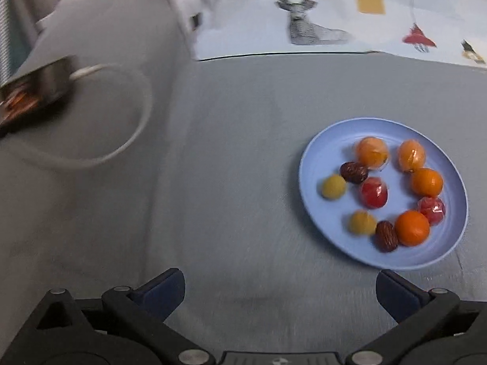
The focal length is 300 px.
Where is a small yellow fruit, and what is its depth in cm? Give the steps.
Pixel: (333, 187)
Edge pixels: (323, 196), (344, 179)
Apparent size = sqrt((344 - 323)^2 + (196 - 179)^2) = 27 px
Real size: about 2.9 cm
Distance = focal length * real size / apparent size = 300 * 2.9 / 27 = 32.2 cm
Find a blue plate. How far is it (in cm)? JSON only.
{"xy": [329, 149], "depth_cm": 34.0}
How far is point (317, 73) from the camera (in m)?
0.44
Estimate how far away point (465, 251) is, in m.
0.28
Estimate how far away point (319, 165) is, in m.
0.33
